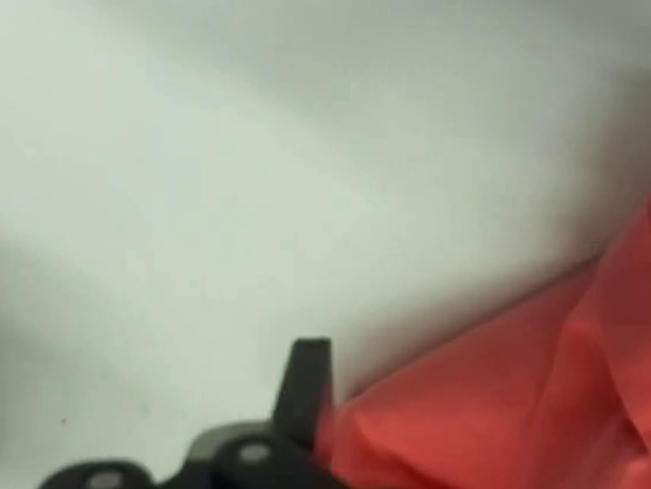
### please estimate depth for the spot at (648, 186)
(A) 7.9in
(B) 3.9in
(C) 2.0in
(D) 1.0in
(A) 7.9in

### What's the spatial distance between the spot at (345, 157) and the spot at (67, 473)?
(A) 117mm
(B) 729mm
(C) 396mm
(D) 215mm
(A) 117mm

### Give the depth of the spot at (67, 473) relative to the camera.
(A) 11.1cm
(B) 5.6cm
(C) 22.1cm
(A) 11.1cm

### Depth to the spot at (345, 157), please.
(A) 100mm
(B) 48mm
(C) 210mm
(C) 210mm

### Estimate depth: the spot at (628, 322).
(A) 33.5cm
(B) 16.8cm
(B) 16.8cm

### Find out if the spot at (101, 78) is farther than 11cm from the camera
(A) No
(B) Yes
(B) Yes

